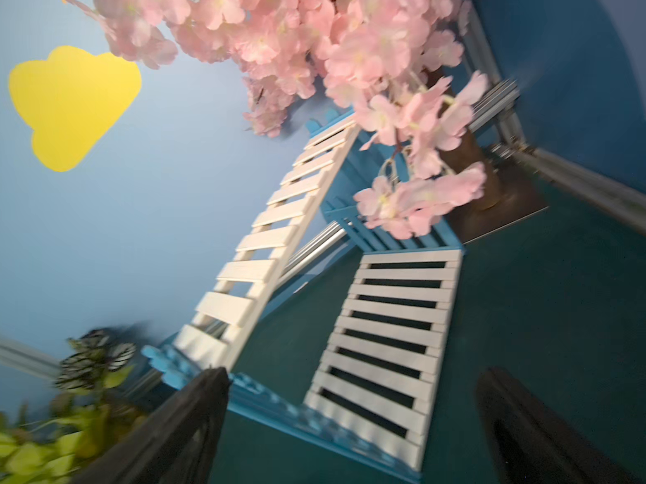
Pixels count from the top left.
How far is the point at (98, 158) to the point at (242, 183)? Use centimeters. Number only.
25.7
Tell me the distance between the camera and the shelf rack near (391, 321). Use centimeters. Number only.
45.6
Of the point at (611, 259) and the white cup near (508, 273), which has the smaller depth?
not in this picture
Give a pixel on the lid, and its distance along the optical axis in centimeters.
not in frame
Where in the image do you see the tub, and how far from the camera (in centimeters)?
not visible
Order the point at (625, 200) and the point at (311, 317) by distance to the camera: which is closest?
point at (625, 200)
